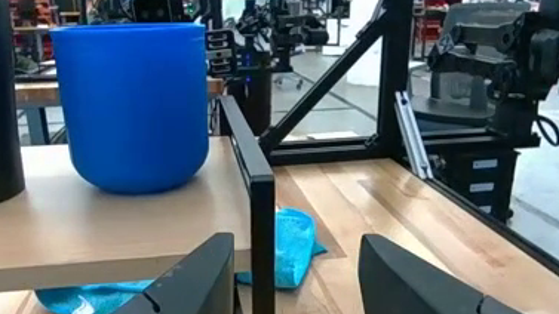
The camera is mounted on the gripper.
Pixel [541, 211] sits 2804 millimetres from the camera.
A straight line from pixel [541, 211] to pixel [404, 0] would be 2513 millimetres long.
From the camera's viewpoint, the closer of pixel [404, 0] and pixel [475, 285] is pixel [475, 285].
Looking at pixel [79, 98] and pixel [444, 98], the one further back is pixel [444, 98].
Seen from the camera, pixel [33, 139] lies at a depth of 1867 millimetres.
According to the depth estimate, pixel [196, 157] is 280 millimetres from the camera.
